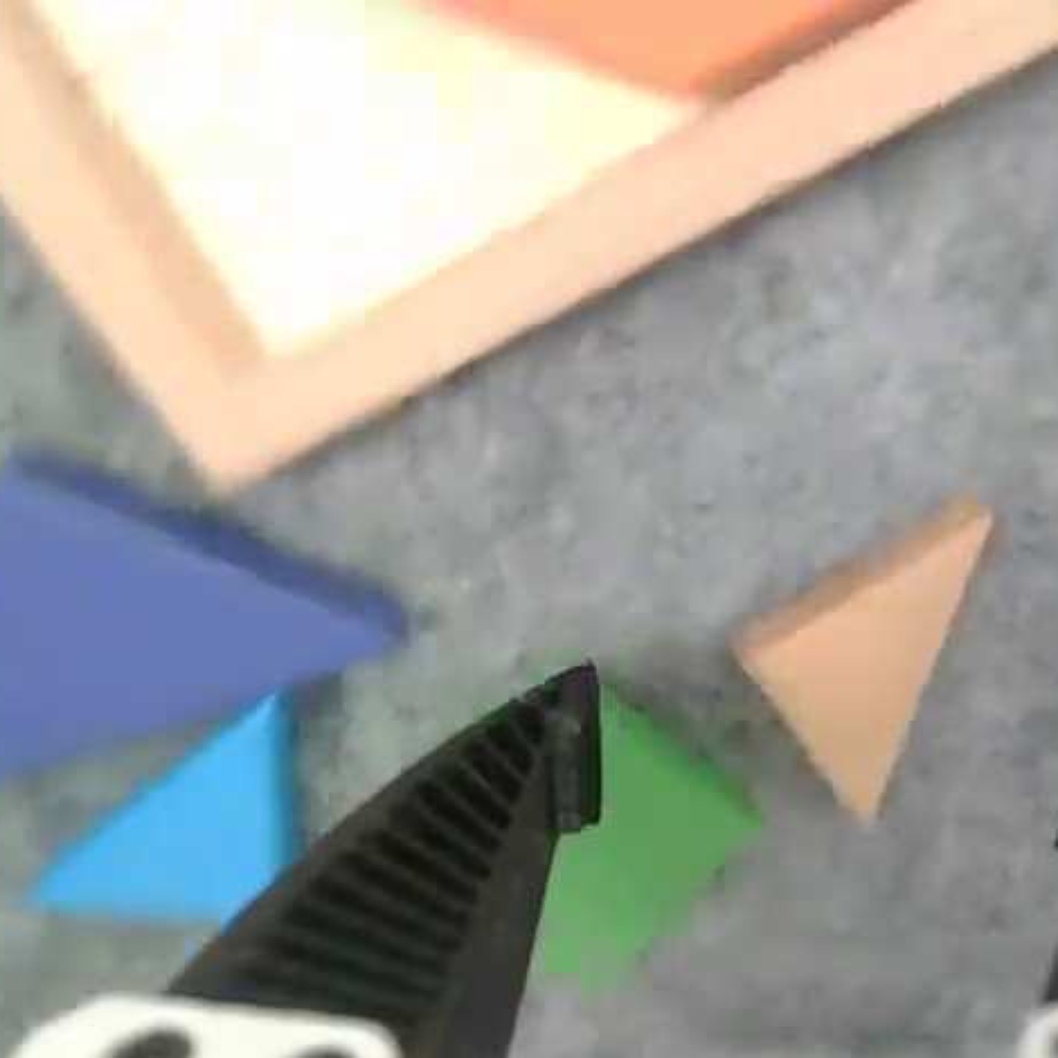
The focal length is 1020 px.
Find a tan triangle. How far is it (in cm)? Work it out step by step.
Position in the image: (865, 642)
Edges: (787, 606), (933, 666)
Size in pixels = sqrt((933 - 787)^2 + (666 - 606)^2) = 158 px
Real size ≈ 2.2 cm
Distance = focal length * real size / size in pixels = 1020 * 2.2 / 158 = 14.2 cm
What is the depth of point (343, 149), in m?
0.11
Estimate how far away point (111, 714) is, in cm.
12.7
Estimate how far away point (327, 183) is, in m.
0.11
